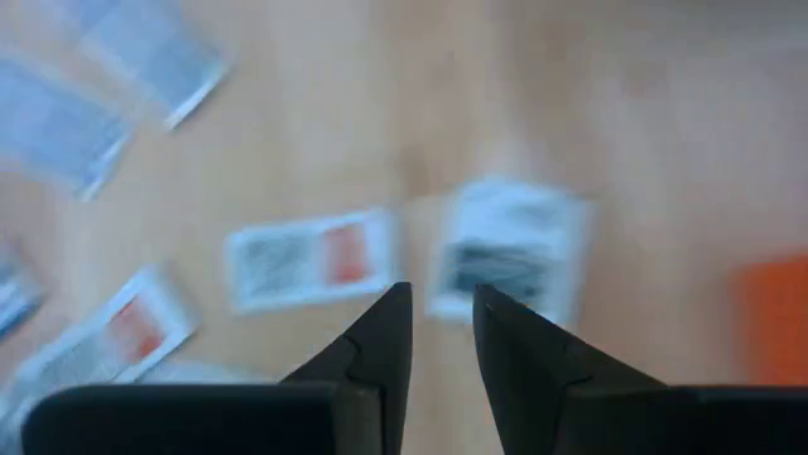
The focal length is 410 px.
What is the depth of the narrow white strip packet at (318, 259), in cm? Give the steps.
True size ≈ 6.3 cm
Edges: (229, 273), (394, 249)
Size in pixels = √((394 - 229)² + (273 - 249)²) = 167 px
Distance = focal length × true size / size in pixels = 410 × 6.3 / 167 = 15.5 cm
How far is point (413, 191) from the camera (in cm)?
15.8
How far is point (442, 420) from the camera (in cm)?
14.9
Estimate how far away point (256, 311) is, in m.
0.154
